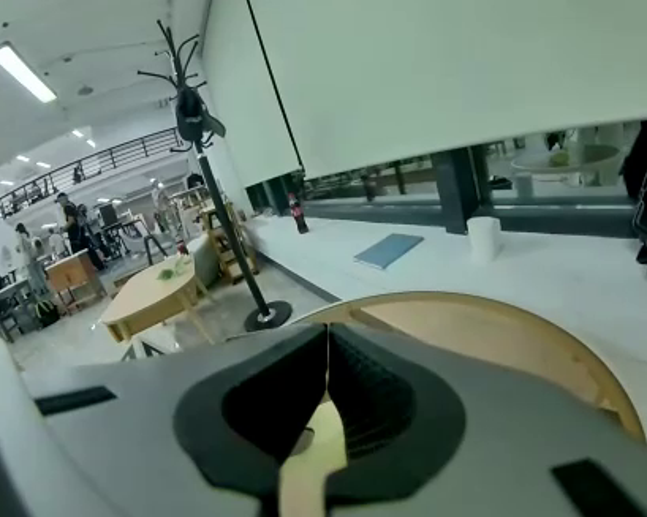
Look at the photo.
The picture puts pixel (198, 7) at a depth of 1355 mm.
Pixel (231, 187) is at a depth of 2895 mm.
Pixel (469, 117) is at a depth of 459 mm.
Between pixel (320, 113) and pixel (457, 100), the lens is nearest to pixel (457, 100).
